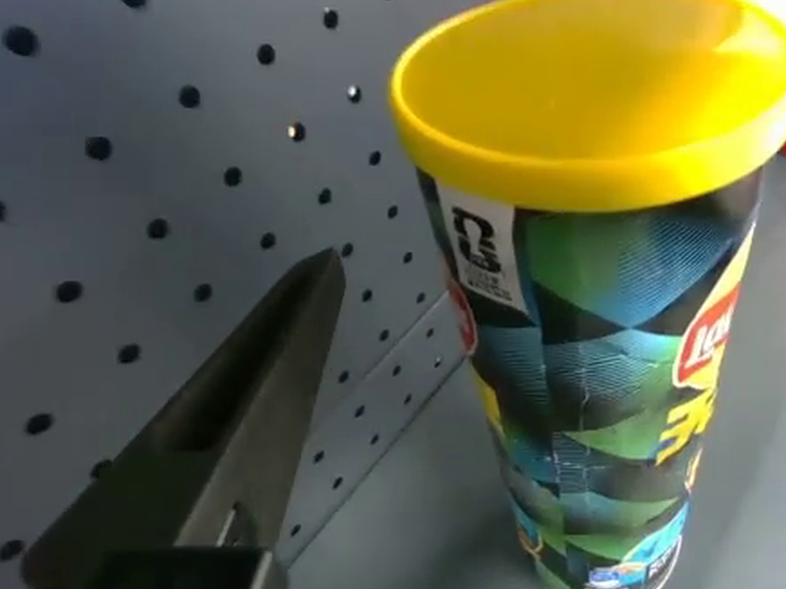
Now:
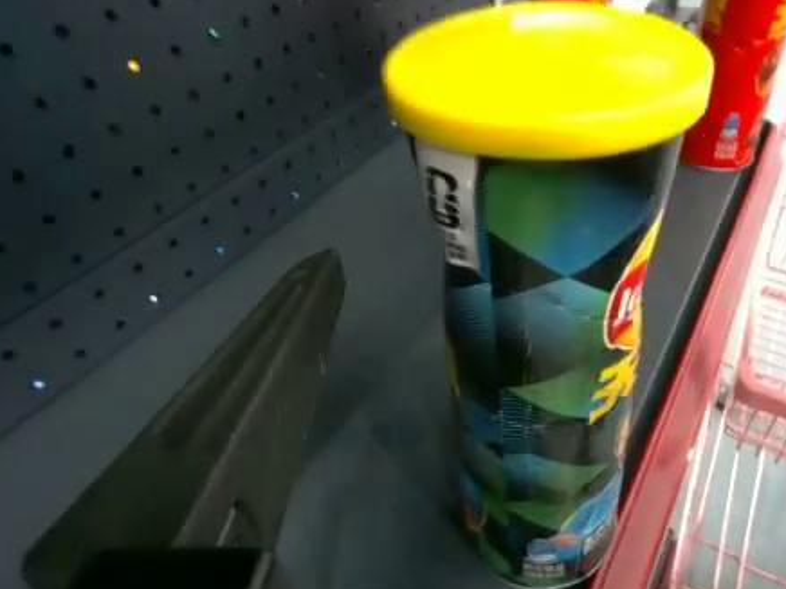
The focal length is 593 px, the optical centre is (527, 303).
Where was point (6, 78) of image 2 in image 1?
[231, 219]
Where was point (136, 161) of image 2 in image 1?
[369, 287]
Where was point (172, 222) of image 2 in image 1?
[402, 353]
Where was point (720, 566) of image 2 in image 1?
out of view
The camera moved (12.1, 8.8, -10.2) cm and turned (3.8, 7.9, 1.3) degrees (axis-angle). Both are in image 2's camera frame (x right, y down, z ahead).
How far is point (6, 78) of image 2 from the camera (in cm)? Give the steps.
In image 1: (231, 219)
Lens distortion: small
Without the rotation = (231, 219) rotated by (-3.8, -7.9, -1.3) degrees = (122, 262)
Shift in y = 262 - 78 = 184 px
Pixels from centre = 262 - 303 = -41 px
Depth = (focal length · move down - pixels from centre · move ahead) / shift = (593 · 8.8 - (-41) · (-10.2)) / 184 = (5218.4 - 418.2) / 184 = 4800.2 / 184 = 26.1 cm
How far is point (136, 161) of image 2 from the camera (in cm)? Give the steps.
In image 1: (369, 287)
Lens distortion: small
Without the rotation = (369, 287) rotated by (-3.8, -7.9, -1.3) degrees = (277, 331)
Shift in y = 331 - 161 = 170 px
Pixels from centre = 331 - 303 = 28 px
Depth = (focal length · move down - pixels from centre · move ahead) / shift = (593 · 8.8 - 28 · (-10.2)) / 170 = (5218.4 - (-285.6)) / 170 = 5504 / 170 = 32.4 cm
